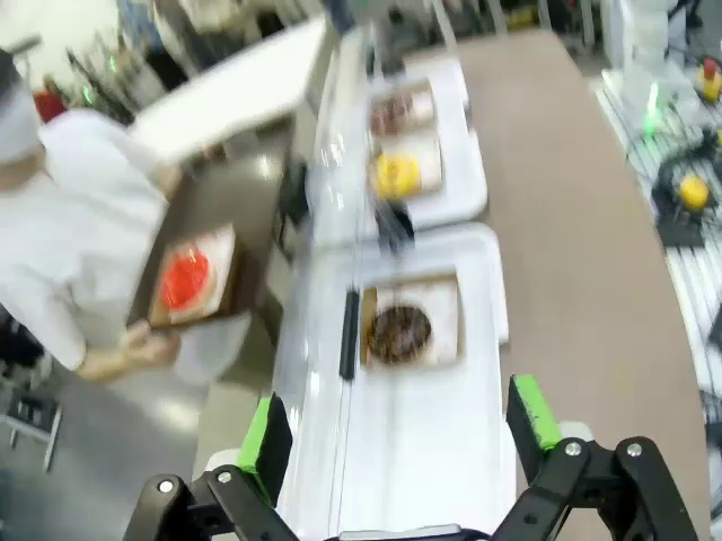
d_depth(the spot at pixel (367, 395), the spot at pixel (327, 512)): 8.5 inches.
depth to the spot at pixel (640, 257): 19.1 inches.
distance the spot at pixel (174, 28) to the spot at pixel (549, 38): 170.0 inches.
